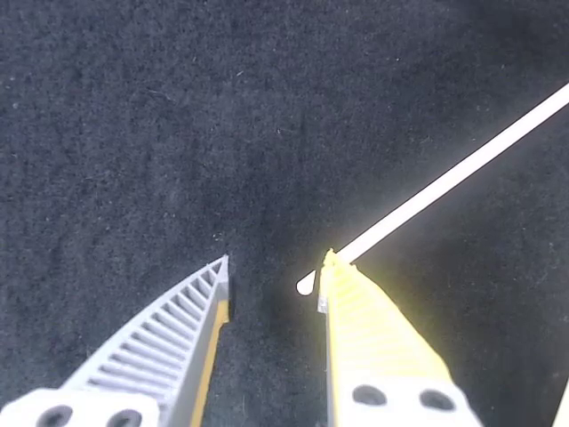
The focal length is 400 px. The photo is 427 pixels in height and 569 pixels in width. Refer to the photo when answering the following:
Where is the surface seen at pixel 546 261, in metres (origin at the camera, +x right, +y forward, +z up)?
(0.101, 0.150, -0.020)

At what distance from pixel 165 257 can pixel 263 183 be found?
0.04 m

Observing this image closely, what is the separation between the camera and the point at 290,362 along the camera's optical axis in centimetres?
14.7

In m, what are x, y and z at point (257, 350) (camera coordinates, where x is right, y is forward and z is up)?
(-0.006, 0.147, -0.052)

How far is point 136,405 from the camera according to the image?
2.74 inches

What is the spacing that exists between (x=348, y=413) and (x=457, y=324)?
0.10 m

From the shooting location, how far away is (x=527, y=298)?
0.15 metres

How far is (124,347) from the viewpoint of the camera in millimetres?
89

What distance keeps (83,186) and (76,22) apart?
6.2 centimetres

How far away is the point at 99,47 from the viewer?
15.1 centimetres

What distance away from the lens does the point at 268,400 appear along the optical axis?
14.6 centimetres

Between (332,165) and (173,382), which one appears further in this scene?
(332,165)

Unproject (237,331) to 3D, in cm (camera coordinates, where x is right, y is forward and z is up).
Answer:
(-1.3, 14.7, -4.5)

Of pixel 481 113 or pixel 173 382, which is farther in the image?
pixel 481 113

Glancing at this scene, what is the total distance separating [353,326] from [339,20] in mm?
115

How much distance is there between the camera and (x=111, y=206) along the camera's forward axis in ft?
0.48

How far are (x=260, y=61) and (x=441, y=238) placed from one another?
9.4 cm

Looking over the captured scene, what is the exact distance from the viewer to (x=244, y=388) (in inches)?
5.74

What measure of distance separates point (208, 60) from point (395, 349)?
118mm

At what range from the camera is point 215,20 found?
0.15m
